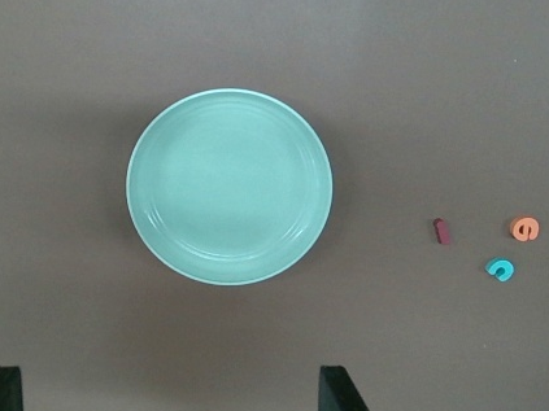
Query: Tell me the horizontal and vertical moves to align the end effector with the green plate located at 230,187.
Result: Right: 4 centimetres / up: 3 centimetres.
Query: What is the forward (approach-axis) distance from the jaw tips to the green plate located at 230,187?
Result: 34 centimetres.
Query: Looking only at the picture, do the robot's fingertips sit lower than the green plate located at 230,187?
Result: Yes.
